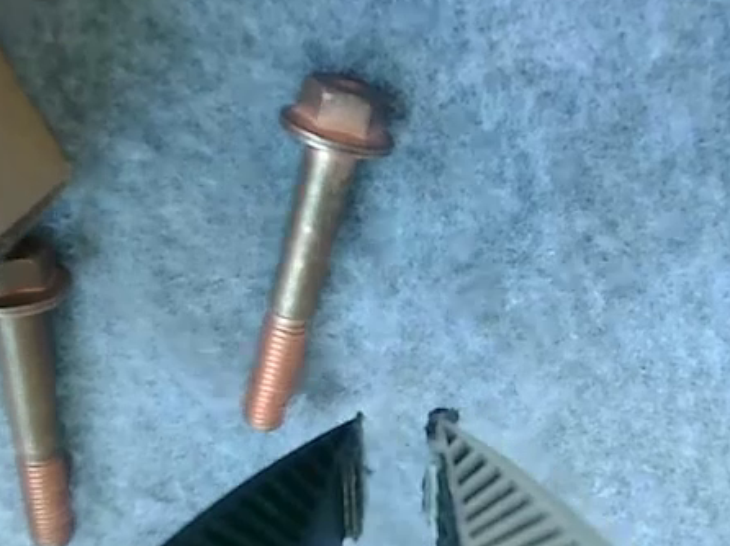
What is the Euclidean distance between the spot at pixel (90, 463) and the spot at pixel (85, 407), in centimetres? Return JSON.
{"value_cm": 1.5}
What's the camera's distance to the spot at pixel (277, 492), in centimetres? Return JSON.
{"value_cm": 10.8}
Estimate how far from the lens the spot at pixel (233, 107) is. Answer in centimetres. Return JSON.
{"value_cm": 13.7}
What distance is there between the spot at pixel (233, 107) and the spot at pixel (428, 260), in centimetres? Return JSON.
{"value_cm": 4.8}
